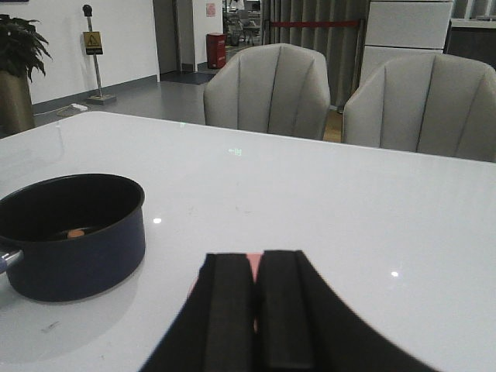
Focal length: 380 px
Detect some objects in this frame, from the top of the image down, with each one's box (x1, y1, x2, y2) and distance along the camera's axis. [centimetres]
1. beige upholstered chair: [204, 44, 330, 140]; 143.4 cm
2. beige upholstered chair: [343, 53, 496, 161]; 121.0 cm
3. black cooking pot: [0, 174, 145, 301]; 53.5 cm
4. small orange object: [67, 229, 84, 239]; 54.4 cm

